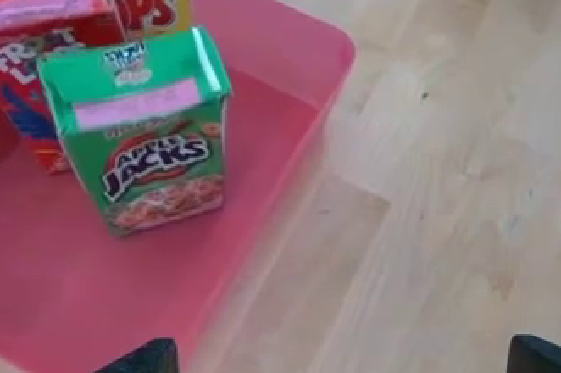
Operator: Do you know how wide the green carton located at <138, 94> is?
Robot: 7.4 centimetres
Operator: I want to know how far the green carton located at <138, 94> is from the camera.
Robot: 23.8 centimetres
